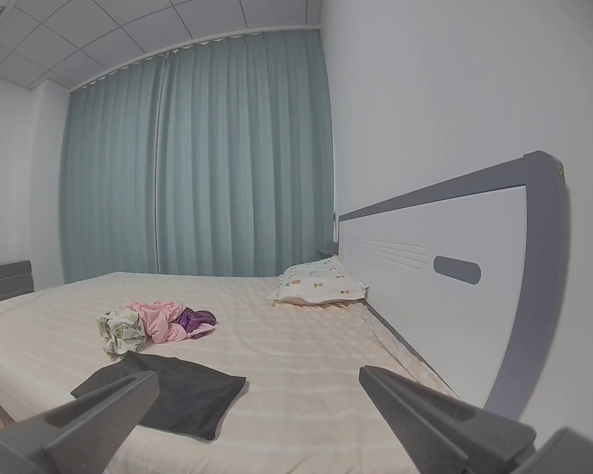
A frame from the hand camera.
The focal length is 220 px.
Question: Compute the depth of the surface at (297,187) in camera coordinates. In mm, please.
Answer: 1966 mm

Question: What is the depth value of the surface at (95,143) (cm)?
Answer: 185 cm

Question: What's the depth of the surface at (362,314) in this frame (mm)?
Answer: 857 mm

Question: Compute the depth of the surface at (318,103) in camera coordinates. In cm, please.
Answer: 193 cm

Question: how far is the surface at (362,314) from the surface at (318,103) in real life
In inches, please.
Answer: 74 in

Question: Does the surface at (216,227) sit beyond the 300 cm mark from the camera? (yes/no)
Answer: No

